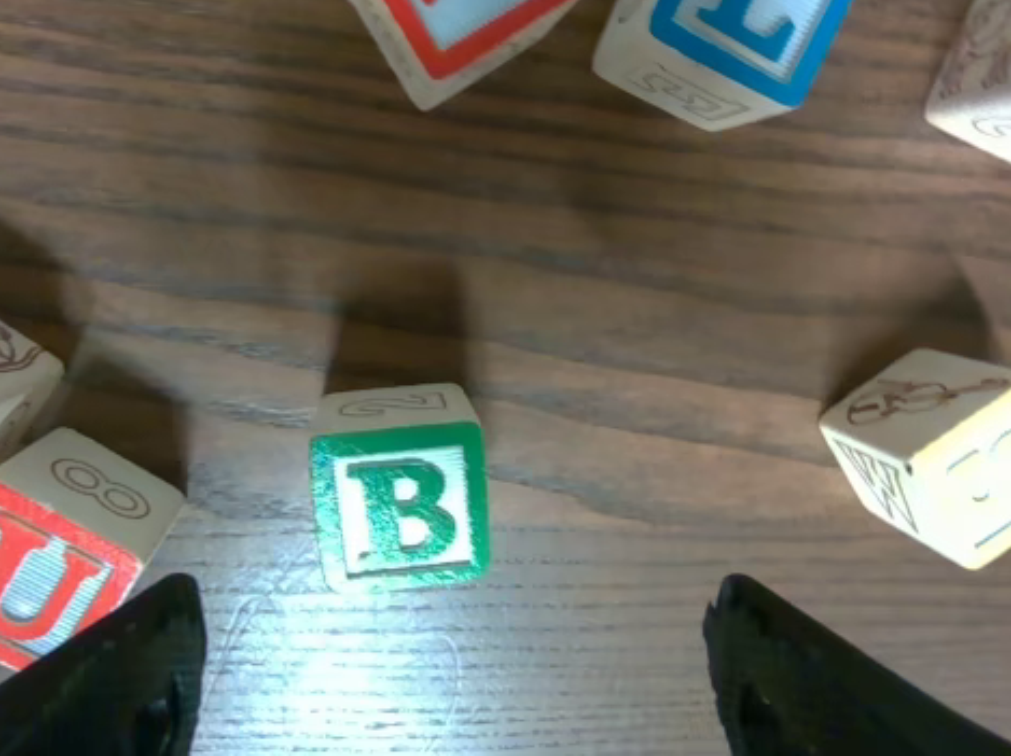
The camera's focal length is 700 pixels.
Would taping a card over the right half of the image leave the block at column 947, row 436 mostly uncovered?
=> no
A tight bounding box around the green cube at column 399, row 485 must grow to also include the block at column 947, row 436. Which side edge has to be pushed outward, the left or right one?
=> right
